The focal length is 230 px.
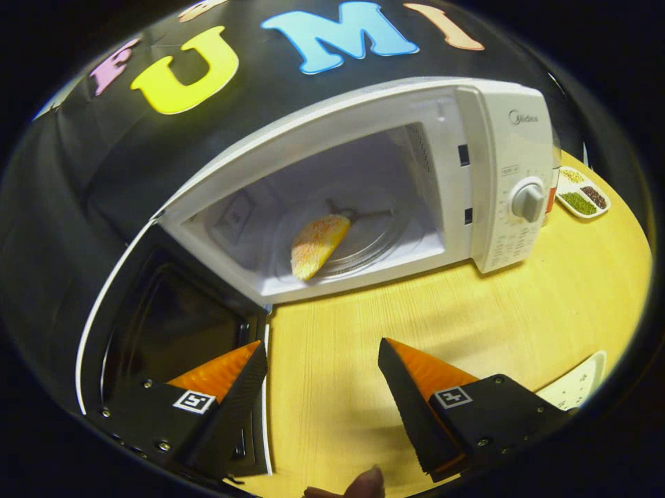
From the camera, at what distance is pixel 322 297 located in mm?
322

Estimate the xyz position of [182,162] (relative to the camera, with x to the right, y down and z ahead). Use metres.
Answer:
(-0.434, -0.295, 0.494)

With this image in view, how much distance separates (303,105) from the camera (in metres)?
0.45

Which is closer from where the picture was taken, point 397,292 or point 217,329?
point 217,329

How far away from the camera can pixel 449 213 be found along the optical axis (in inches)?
8.43

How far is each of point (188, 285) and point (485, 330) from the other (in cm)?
34.0

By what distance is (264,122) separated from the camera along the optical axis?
47.0 centimetres

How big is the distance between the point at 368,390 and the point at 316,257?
20.4 cm

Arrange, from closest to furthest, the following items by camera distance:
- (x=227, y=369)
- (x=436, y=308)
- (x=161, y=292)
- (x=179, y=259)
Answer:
(x=227, y=369)
(x=161, y=292)
(x=179, y=259)
(x=436, y=308)

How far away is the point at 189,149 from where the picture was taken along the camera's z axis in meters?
0.48

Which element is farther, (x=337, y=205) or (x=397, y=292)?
(x=337, y=205)

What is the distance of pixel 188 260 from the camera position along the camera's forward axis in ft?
0.68

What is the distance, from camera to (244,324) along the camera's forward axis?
26.7 cm

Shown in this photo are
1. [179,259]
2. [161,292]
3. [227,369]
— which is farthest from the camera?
[179,259]

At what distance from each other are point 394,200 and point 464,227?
0.15 metres

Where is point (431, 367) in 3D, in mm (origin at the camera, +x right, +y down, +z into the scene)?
(56, 73, 97)

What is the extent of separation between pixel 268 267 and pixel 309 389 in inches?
8.39

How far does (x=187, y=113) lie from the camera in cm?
40.1

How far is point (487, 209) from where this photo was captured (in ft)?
0.58

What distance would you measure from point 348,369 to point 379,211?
26.7 cm

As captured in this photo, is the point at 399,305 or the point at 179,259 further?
the point at 399,305

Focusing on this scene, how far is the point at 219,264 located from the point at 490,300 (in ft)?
1.10

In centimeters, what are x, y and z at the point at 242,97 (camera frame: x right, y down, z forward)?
(-22.5, -45.1, 40.9)
